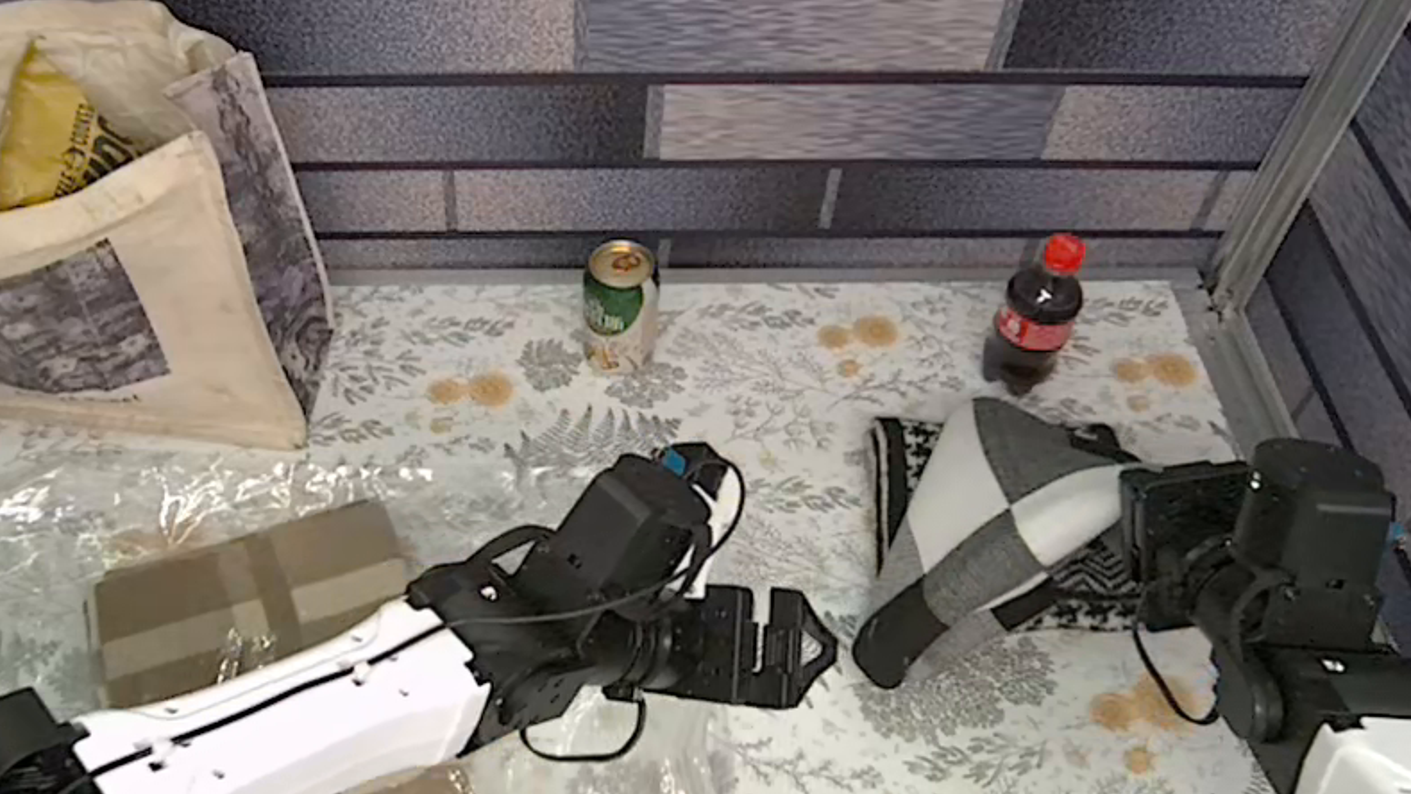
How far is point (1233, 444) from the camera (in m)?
1.123
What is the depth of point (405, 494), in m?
1.072
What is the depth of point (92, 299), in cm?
97.1
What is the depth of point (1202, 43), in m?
1.089
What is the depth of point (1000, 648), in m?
0.985
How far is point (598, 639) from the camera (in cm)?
67.5
